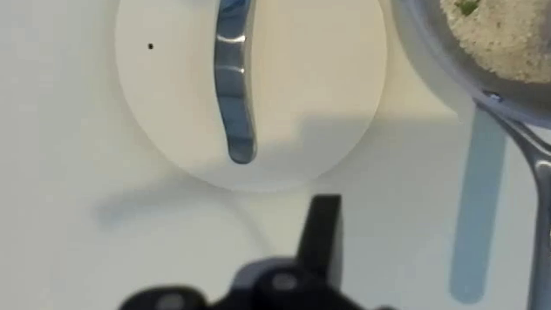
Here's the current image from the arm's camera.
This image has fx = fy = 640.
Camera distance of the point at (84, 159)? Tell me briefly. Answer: It's about 533 millimetres away.
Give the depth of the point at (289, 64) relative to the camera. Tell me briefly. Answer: It's roughly 457 millimetres from the lens.
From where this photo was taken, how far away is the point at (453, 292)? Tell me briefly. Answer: Close to 463 millimetres.
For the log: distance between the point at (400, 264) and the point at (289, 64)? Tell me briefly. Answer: They're about 168 millimetres apart.
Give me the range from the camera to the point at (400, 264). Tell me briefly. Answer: 468 millimetres.
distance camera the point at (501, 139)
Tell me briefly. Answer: I'd estimate 430 millimetres.
